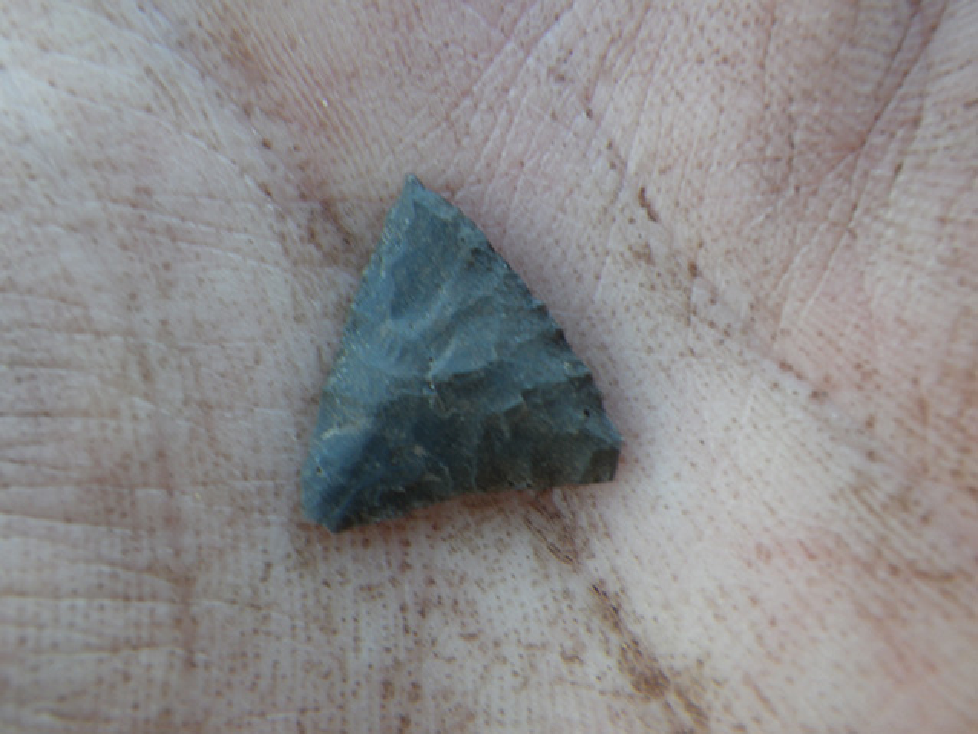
Q1. How much distance lies between pixel (909, 624) and the triangular stone at (446, 382), point to point? (Unit: cm) Tell me briefly.
A1. About 3.3 cm, straight-line.

Q2. Tell me how far it is between pixel (141, 270) and pixel (923, 621). (Unit: cm) Tell me briefly.
A2. Close to 5.5 cm.

Q3. I'd like the distance from the camera to the triangular stone at (446, 382). (Unit: cm) Tell me briefly.
A3. It's about 6.3 cm away.

Q4. What's the camera's distance to pixel (517, 206)? (Unit: cm) Tell me briefly.
A4. Roughly 7.1 cm.

Q5. Estimate how far from the lens pixel (909, 624) is. (Unit: cm) Tell me briefly.
A5. It's about 5.9 cm away.

Q6. What's the range from the camera to pixel (141, 270)? (Unit: cm) Tell me briefly.
A6. It's roughly 6.5 cm from the lens.

Q7. What's the distance to pixel (923, 621) from the camera position? (Unit: cm) Tell me briefly.
A7. Roughly 5.9 cm.

